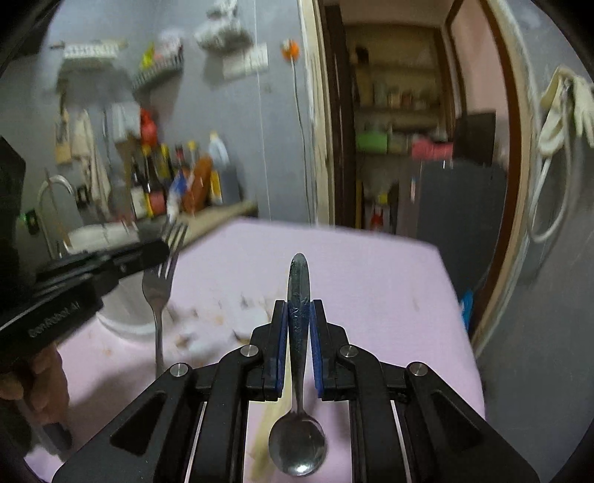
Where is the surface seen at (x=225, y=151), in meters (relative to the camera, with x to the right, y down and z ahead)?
(-0.220, -0.307, 0.658)

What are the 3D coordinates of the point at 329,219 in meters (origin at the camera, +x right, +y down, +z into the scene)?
(0.111, -0.091, 0.729)

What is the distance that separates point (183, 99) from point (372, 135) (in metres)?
1.344

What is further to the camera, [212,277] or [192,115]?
[192,115]

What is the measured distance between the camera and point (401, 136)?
1.506 meters

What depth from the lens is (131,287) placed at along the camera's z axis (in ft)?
0.622

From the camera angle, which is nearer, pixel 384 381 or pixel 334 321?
pixel 384 381

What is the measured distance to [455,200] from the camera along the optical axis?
82.7cm

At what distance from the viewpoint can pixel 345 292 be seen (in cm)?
28.7

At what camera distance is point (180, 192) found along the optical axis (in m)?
0.683

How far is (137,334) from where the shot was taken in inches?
8.08

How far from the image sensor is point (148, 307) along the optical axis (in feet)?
0.680

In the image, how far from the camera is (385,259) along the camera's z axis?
13.77 inches

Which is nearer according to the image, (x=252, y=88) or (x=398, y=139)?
(x=252, y=88)

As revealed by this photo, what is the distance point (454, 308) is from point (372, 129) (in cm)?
176.7

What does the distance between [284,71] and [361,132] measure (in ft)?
4.069

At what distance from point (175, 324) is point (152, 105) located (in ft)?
3.384
